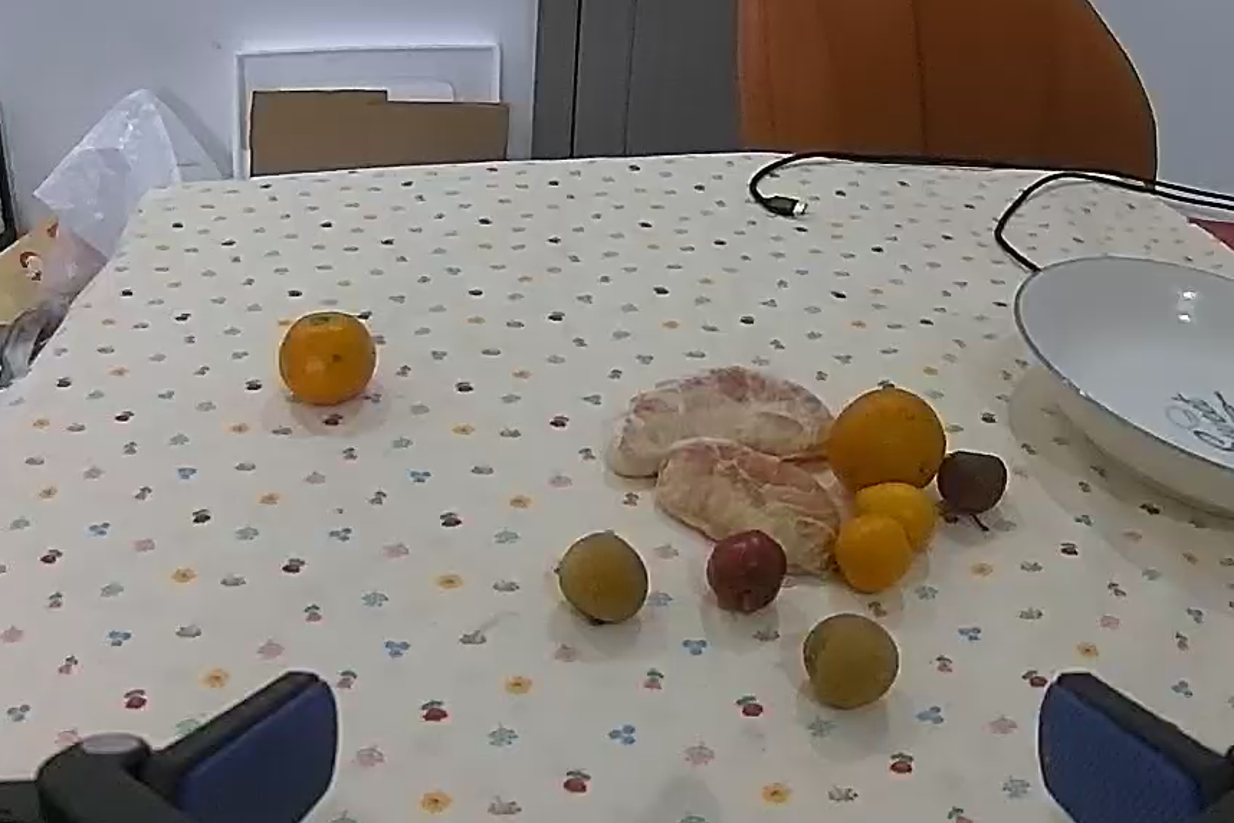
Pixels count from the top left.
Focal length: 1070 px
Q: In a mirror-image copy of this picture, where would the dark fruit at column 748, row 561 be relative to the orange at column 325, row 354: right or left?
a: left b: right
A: a
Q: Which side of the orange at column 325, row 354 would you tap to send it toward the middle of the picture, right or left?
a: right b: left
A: b
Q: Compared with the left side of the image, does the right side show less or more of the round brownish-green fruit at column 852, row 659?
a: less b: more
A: b
